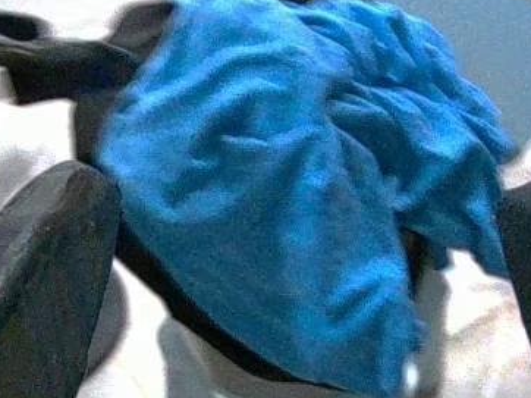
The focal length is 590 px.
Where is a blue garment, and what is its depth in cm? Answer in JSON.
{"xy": [285, 132], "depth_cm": 32.4}
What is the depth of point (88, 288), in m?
0.087
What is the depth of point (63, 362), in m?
0.078
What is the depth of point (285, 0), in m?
0.442
